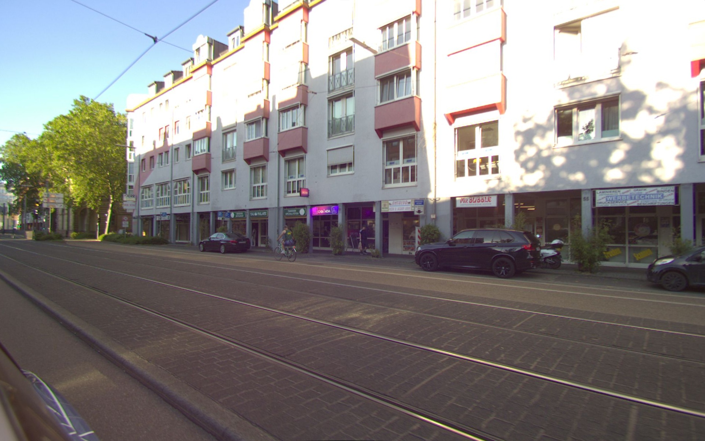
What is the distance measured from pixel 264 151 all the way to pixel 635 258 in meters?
22.1

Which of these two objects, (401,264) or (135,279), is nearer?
(135,279)

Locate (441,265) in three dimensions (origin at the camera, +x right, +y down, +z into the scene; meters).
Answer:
(3.72, 1.75, 14.37)

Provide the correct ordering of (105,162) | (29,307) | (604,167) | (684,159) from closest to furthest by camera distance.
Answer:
(29,307) → (684,159) → (604,167) → (105,162)

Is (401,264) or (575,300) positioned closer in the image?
(575,300)

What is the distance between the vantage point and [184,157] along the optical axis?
35718 millimetres

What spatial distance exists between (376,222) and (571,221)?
9178 mm

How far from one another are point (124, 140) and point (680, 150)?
181 ft

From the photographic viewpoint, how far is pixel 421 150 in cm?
1832

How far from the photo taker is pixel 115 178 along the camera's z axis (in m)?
53.5

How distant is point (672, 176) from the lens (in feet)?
39.7

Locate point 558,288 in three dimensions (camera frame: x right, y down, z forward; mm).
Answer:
(7378, 2347, 12762)

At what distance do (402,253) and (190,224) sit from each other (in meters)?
25.8

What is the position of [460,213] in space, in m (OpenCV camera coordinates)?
(6.07, -0.29, 19.66)

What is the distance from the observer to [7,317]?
7.22 metres

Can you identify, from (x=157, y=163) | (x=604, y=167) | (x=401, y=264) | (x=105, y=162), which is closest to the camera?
(x=604, y=167)

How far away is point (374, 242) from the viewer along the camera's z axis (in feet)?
77.7

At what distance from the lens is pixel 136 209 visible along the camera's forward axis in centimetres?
4359

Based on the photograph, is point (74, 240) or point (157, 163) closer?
point (157, 163)

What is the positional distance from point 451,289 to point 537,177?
6323 millimetres

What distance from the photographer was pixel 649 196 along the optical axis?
12.5 meters

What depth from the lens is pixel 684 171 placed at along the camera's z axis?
1190 centimetres

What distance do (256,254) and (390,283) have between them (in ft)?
69.4
